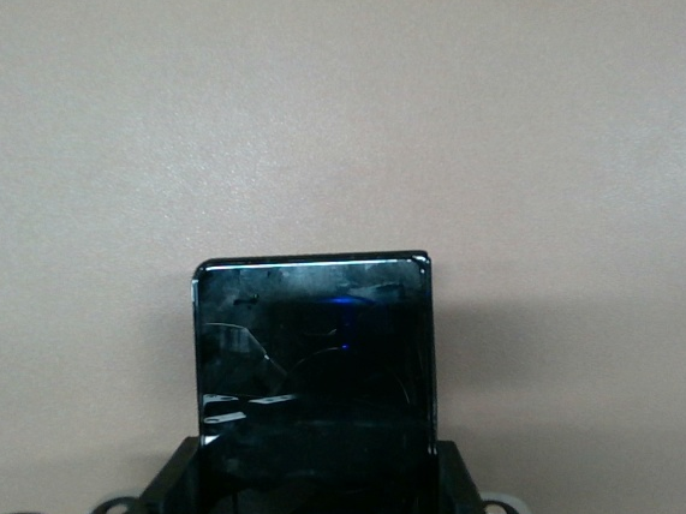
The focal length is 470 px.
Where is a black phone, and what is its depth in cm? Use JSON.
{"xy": [317, 399], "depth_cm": 13.3}
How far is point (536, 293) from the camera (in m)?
0.17
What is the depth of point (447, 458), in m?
0.14
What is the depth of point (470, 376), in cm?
17.1
